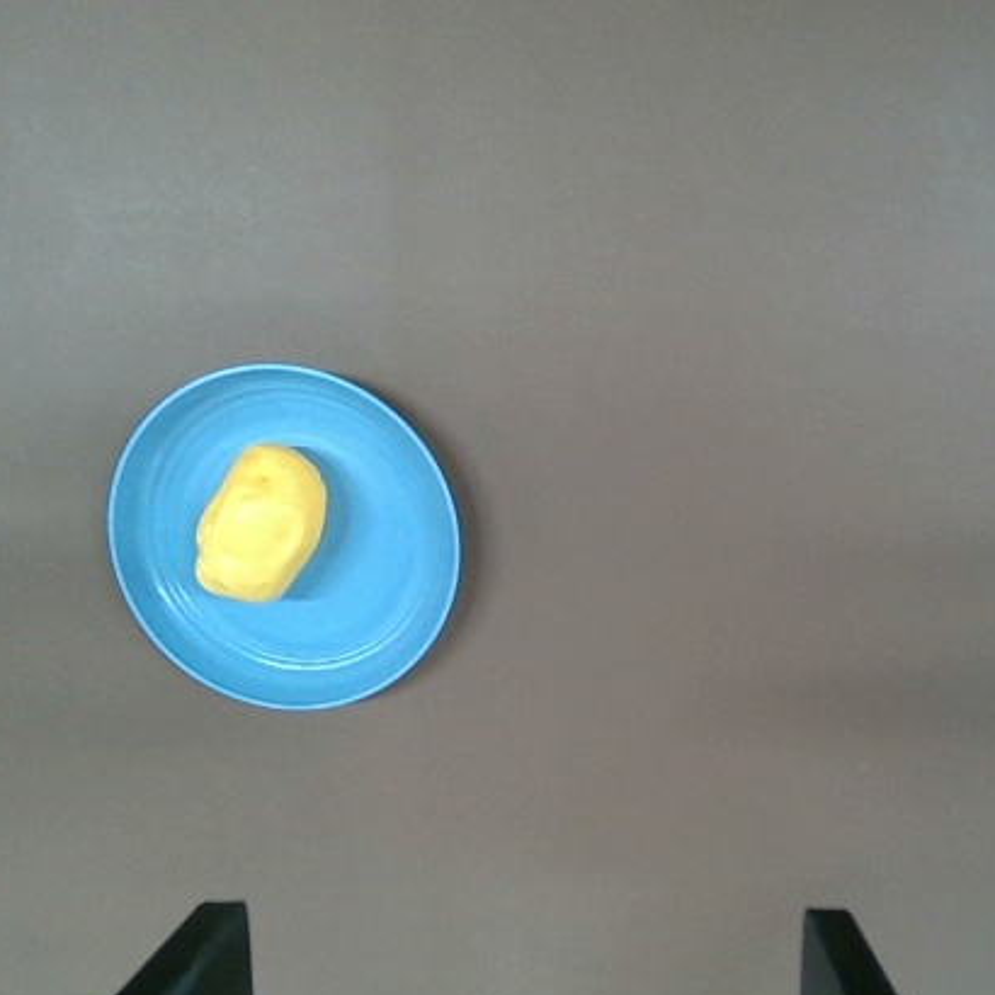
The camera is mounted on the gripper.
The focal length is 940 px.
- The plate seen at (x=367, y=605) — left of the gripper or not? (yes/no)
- Yes
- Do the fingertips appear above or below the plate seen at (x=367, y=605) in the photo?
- Below
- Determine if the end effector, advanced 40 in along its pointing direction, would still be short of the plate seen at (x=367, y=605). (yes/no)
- No
